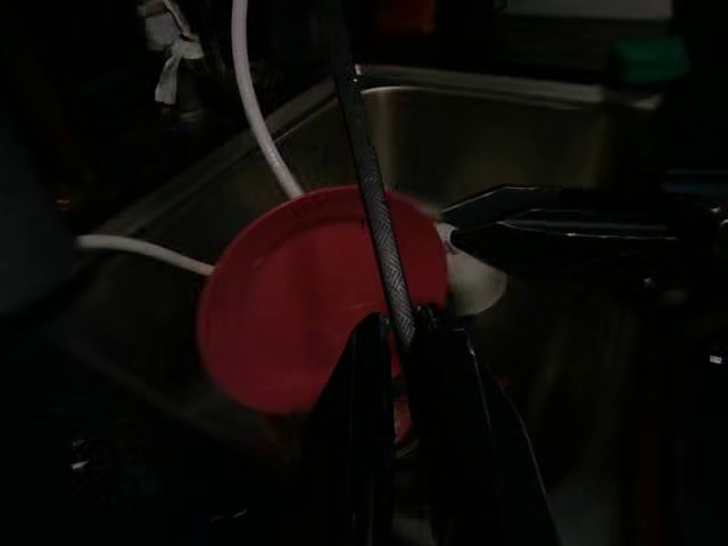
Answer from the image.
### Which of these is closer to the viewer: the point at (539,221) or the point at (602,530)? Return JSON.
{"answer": "point at (539,221)"}

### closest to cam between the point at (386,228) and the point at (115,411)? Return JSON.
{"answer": "point at (386,228)"}

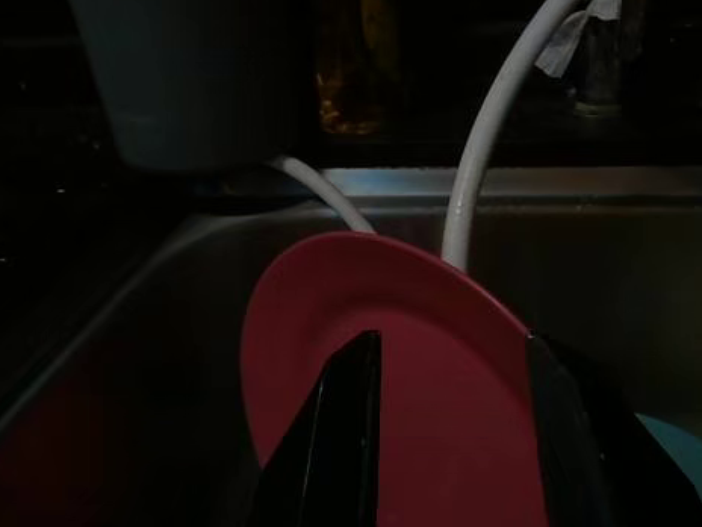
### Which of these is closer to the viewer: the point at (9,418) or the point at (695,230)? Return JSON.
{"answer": "point at (9,418)"}

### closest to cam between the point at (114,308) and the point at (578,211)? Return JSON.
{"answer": "point at (114,308)"}

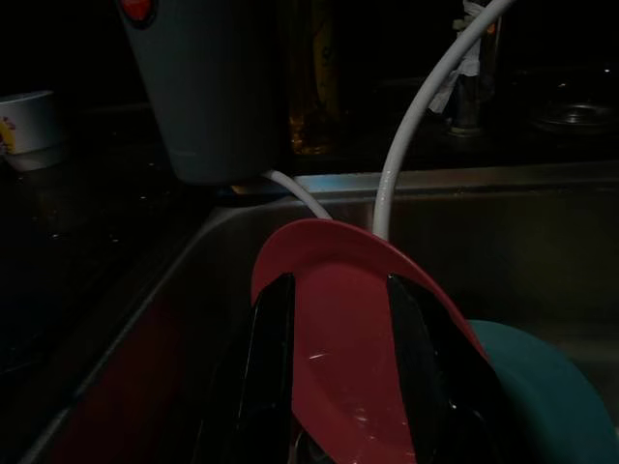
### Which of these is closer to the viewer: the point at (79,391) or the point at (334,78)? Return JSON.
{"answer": "point at (79,391)"}

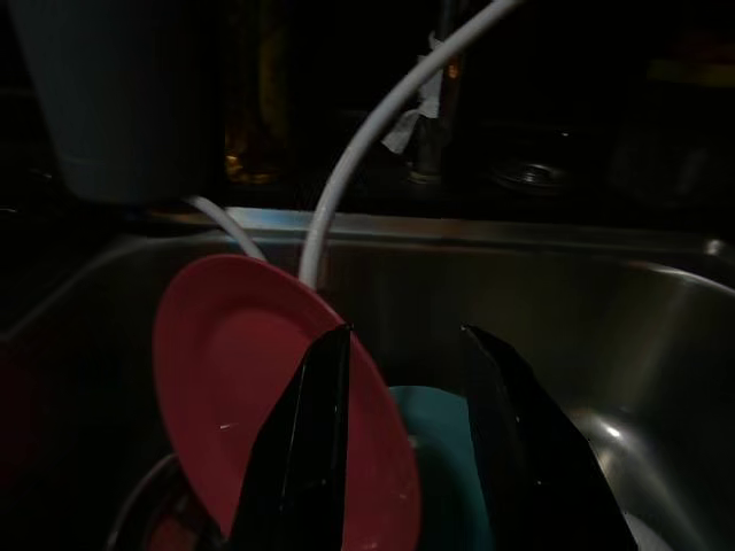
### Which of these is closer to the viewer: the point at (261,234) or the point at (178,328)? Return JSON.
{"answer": "point at (178,328)"}

